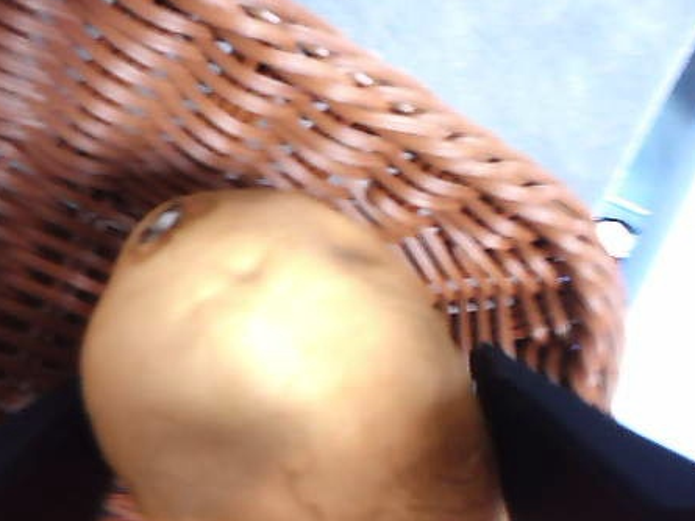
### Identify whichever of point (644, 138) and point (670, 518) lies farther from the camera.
point (644, 138)

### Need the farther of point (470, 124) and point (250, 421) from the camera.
point (470, 124)

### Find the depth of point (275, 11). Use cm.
14.9 cm

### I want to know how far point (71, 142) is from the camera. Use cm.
16.6 cm

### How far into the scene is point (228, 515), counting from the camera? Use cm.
9.4 cm

